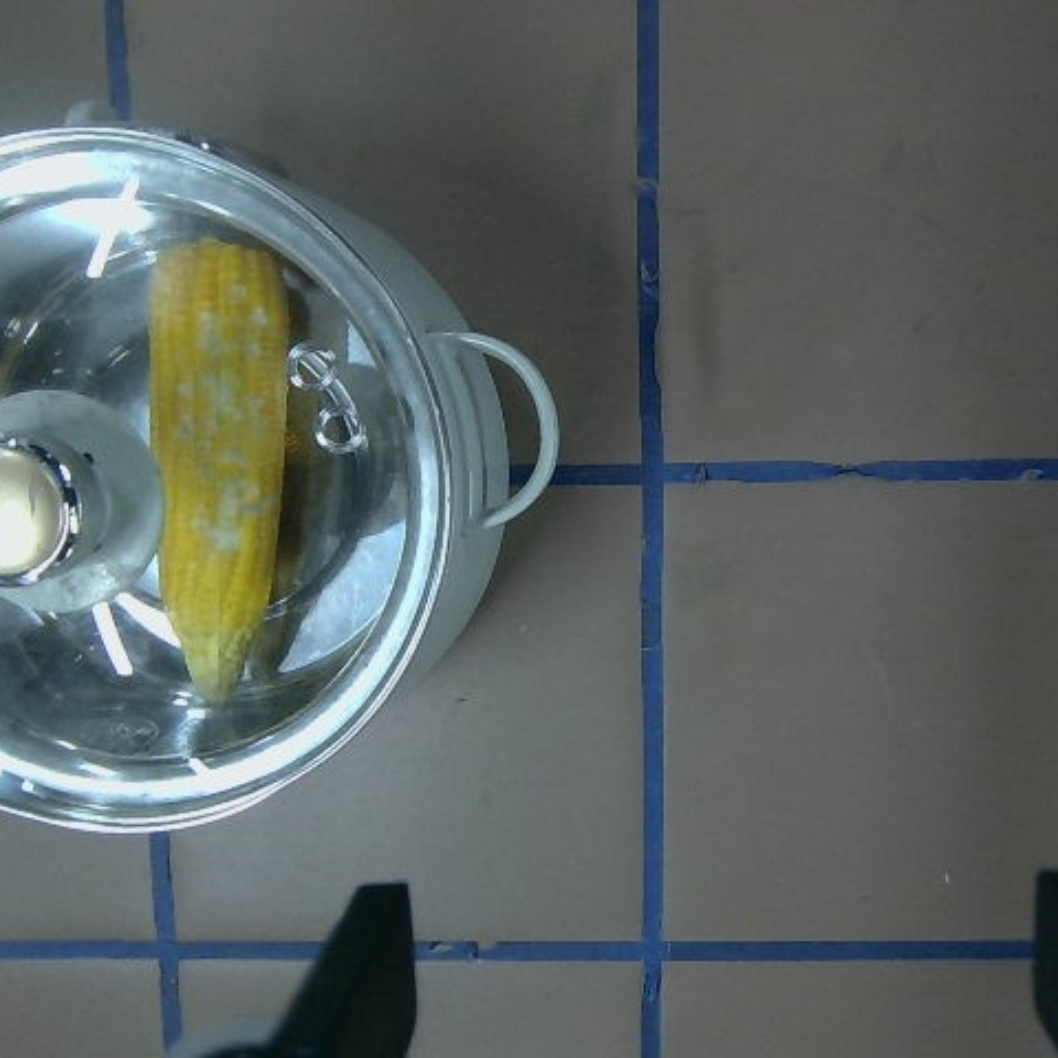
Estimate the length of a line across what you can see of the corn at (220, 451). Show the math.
True size: about 18.1 cm
Opposite edges: (220, 241), (220, 702)
Size in pixels = 702 - 241 = 461 px
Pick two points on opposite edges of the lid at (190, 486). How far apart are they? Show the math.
True size: about 23.1 cm
Opposite edges: (190, 144), (190, 821)
Size in pixels = 821 - 144 = 677 px
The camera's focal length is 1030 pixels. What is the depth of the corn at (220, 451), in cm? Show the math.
Distance from the camera = focal length * true size / size in pixels = 1030 * 18.1 / 461 = 40.4 cm
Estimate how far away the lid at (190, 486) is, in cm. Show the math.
Distance from the camera = focal length * true size / size in pixels = 1030 * 23.1 / 677 = 35.1 cm
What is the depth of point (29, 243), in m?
0.374
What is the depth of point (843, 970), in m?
0.508
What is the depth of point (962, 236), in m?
0.466
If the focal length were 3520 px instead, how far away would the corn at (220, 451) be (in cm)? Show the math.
Distance from the camera = focal length * true size / size in pixels = 3520 * 18.1 / 461 = 138.2 cm
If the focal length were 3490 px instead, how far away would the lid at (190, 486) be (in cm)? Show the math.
Distance from the camera = focal length * true size / size in pixels = 3490 * 23.1 / 677 = 119.1 cm
